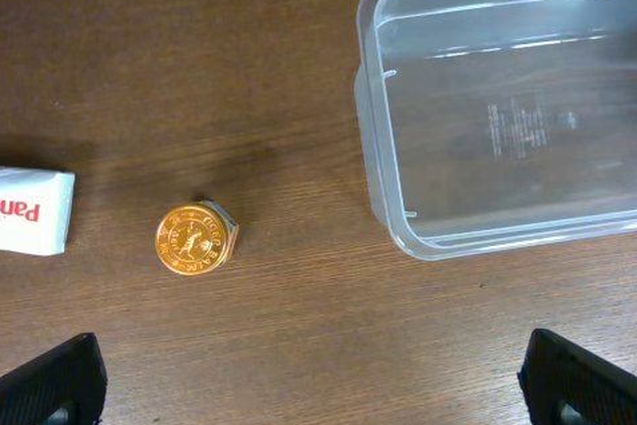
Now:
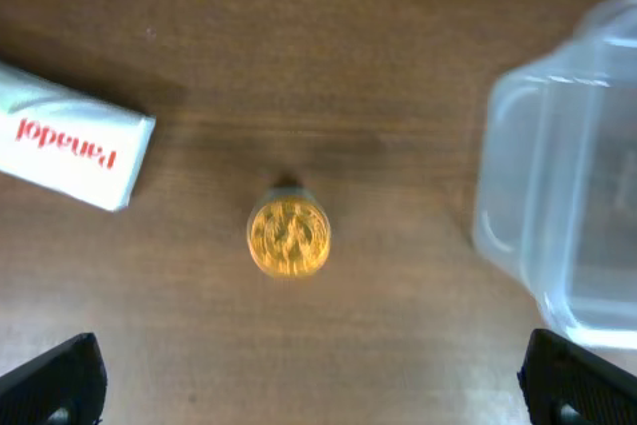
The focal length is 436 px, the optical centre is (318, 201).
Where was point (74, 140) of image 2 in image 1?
[1, 203]
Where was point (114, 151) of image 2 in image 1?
[37, 204]
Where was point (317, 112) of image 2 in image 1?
[211, 137]
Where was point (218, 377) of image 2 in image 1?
[176, 393]
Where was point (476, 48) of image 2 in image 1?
[332, 53]
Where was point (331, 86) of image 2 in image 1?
[218, 112]
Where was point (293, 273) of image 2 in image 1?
[200, 268]
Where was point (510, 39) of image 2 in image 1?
hidden
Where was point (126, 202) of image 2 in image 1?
[61, 248]
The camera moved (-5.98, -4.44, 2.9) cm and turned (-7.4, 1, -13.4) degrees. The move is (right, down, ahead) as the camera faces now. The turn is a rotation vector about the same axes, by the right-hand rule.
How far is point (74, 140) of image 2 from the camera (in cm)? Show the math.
In image 1: (1, 203)
Lens distortion: small
With the camera's turn undone = (1, 203) rotated by (7.4, -1, 13.4) degrees = (-2, 69)
Shift in x = -2 - 74 = -76 px
Pixels from centre = -2 - 318 = -320 px
Depth = (focal length * move right - pixels from centre * move ahead) / shift = (436 * (-5.98) - (-320) * 2.9) / (-76) = (-2607.28 - (-928)) / (-76) = -1679.28 / (-76) = 22.1 cm
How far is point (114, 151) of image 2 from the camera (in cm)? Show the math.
In image 1: (37, 204)
Lens distortion: small
With the camera's turn undone = (37, 204) rotated by (7.4, -1, 13.4) degrees = (35, 79)
Shift in x = 35 - 114 = -79 px
Pixels from centre = 35 - 318 = -283 px
Depth = (focal length * move right - pixels from centre * move ahead) / shift = (436 * (-5.98) - (-283) * 2.9) / (-79) = (-2607.28 - (-820.7)) / (-79) = -1786.58 / (-79) = 22.6 cm
